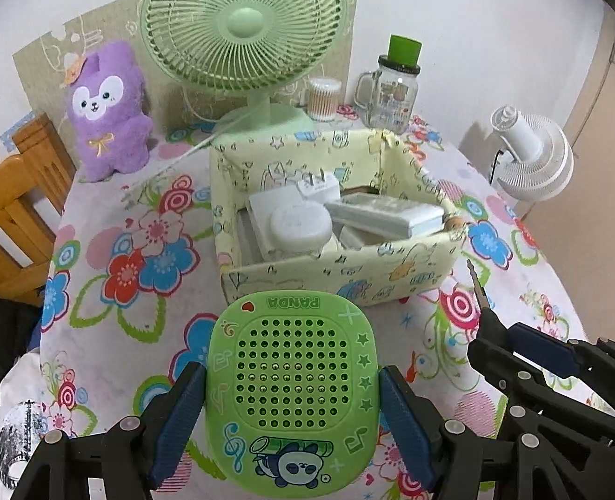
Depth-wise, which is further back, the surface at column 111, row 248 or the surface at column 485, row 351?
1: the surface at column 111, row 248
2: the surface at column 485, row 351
1
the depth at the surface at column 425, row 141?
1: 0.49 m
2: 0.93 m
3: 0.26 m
1
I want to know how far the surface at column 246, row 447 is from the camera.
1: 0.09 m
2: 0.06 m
1
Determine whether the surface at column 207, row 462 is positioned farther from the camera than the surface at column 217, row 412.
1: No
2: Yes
2
